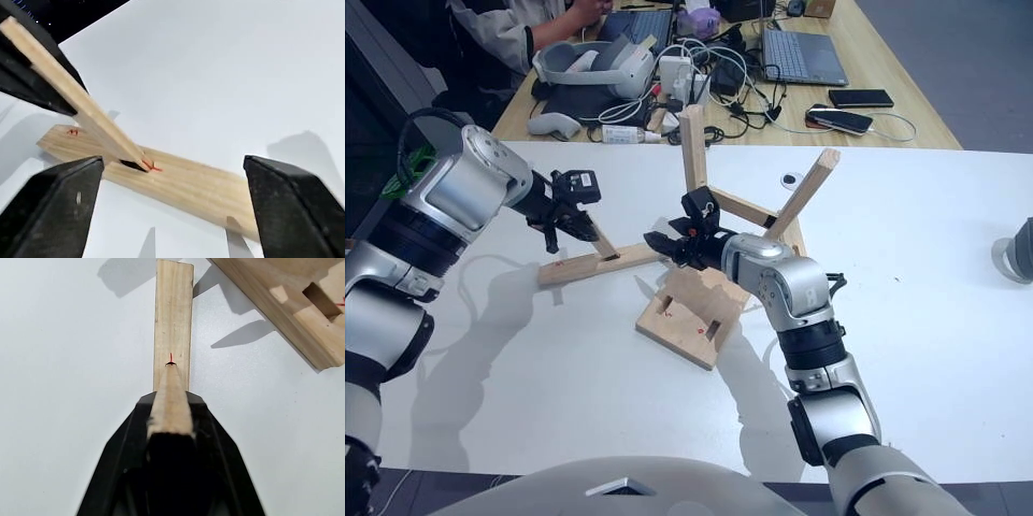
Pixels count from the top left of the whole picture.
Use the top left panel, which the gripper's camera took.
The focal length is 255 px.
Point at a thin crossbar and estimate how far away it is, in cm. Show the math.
Location: (72, 94)
Endpoints: (2, 22), (142, 170)
Apparent size = √((142 − 2)² + (170 − 22)²) = 204 px
Real size ≈ 12.7 cm
Distance = focal length × real size ÷ apparent size = 255 × 12.7 ÷ 204 = 15.9 cm
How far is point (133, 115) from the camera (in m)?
0.285
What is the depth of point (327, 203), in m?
0.061
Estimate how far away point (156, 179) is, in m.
0.201
